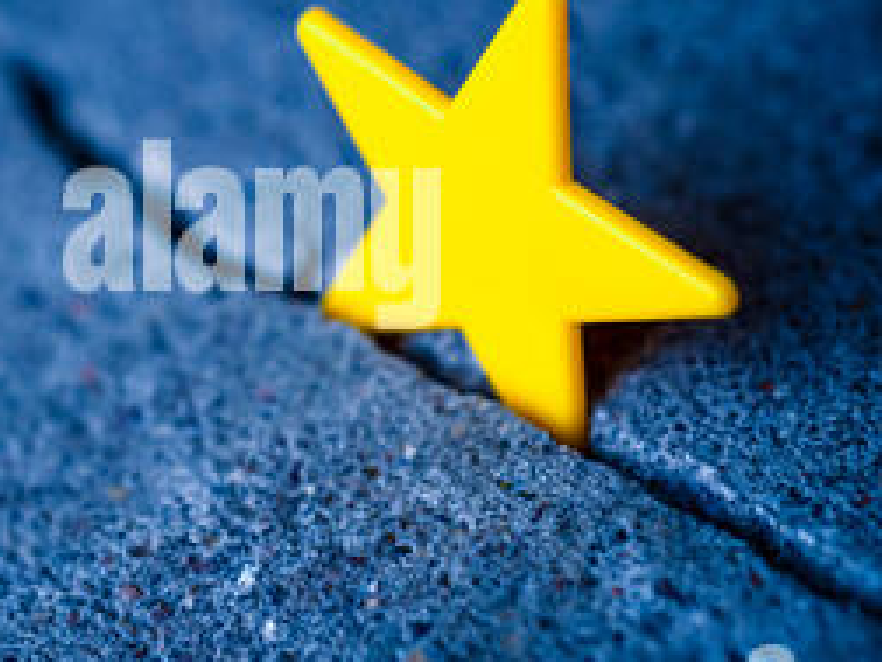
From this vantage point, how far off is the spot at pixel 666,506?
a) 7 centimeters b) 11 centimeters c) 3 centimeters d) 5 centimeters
b
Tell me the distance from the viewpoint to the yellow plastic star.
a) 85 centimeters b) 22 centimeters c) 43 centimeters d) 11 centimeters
d
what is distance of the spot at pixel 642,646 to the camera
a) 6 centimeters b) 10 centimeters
b
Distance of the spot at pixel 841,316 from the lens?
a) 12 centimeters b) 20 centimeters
a
